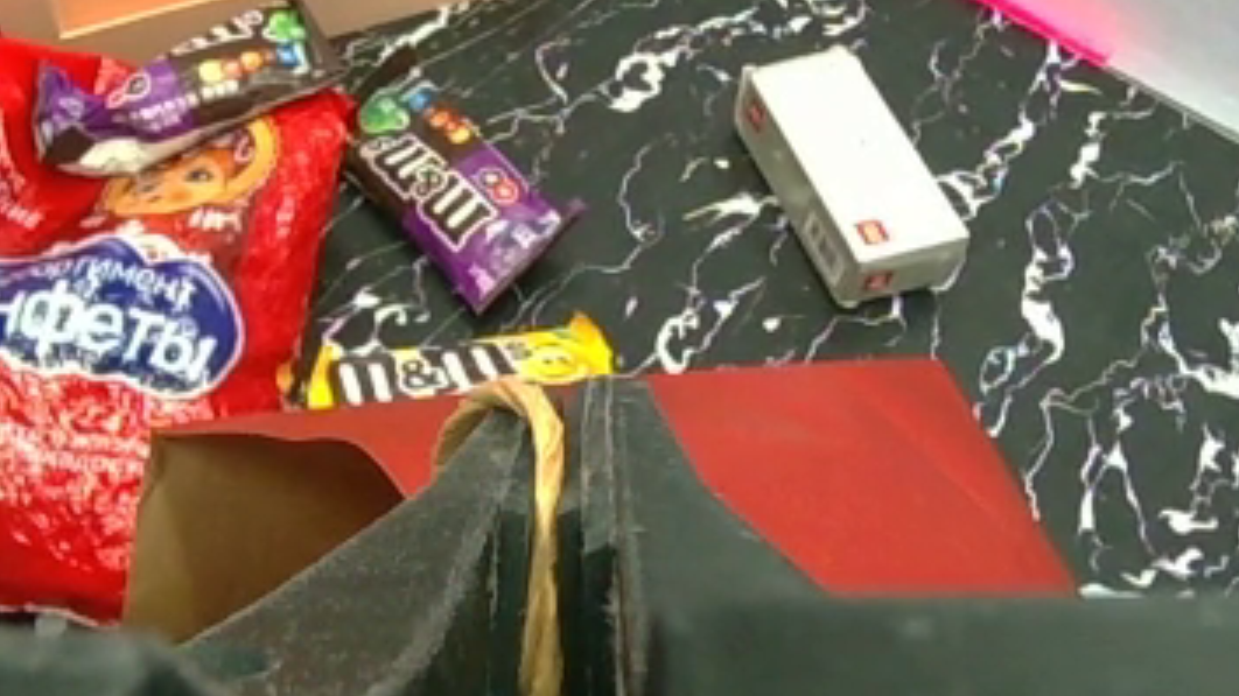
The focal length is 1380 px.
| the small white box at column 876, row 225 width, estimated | 6.1 cm. |
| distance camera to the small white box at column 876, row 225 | 57.0 cm. |
